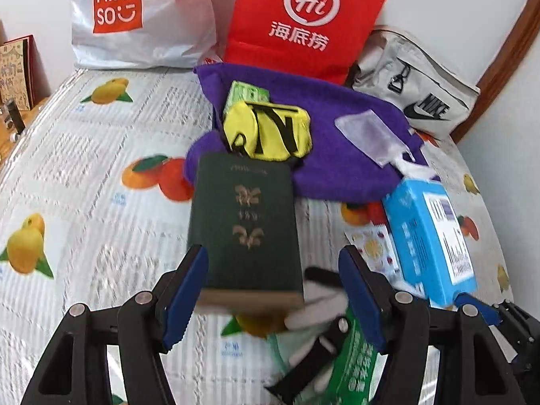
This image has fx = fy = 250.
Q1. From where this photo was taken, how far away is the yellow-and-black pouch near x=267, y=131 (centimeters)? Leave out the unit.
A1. 27.5

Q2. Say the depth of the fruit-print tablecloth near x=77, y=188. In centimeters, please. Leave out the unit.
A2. 19.3

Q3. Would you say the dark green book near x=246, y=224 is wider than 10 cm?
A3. no

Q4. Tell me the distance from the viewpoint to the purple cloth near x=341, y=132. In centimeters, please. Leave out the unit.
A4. 36.4

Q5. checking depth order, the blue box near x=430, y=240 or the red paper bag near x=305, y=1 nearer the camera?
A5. blue box

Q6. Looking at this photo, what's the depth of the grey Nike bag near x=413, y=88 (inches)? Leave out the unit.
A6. 15.8

